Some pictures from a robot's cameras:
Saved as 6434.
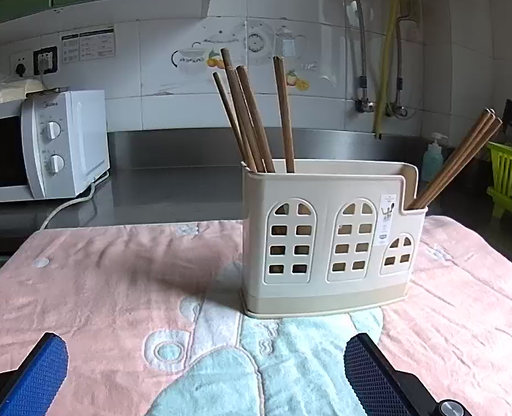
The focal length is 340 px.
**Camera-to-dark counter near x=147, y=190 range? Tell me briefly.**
I'd estimate 77.7 centimetres.

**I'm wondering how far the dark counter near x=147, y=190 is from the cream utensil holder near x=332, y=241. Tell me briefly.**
That's roughly 56.9 centimetres.

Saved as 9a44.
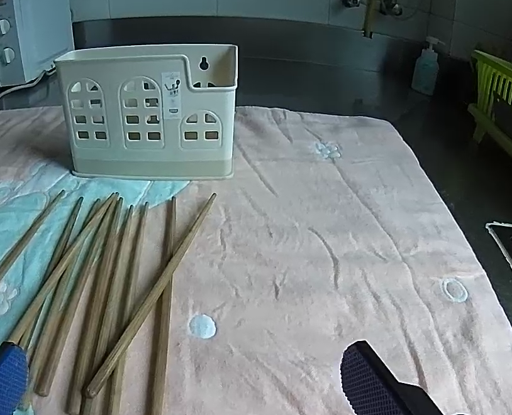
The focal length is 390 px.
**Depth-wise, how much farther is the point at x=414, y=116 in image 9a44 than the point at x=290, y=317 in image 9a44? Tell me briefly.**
About 49.9 centimetres.

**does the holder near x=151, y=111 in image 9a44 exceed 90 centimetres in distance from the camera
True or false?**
false

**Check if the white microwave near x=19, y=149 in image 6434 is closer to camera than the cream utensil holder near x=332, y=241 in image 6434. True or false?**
false

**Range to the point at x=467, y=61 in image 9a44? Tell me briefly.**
That's 94.7 centimetres.

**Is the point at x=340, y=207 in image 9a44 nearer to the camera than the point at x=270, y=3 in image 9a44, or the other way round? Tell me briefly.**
Looks like the point at x=340, y=207 in image 9a44.

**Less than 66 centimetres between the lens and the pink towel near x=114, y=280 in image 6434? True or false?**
true

